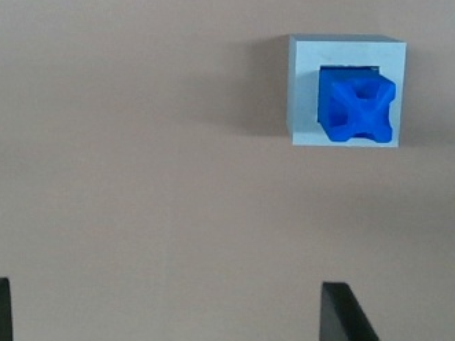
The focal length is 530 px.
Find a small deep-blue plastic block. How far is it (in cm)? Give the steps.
Pixel: (356, 96)
Edges: (318, 103), (389, 105)
Span in pixels = sqrt((389 - 318)^2 + (105 - 103)^2) = 71 px
Physical span ≈ 5.7 cm
Depth = focal length * physical span / span in pixels = 530 * 5.7 / 71 = 42.5 cm
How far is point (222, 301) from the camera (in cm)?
58.0
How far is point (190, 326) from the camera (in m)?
0.588
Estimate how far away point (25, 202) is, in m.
0.569
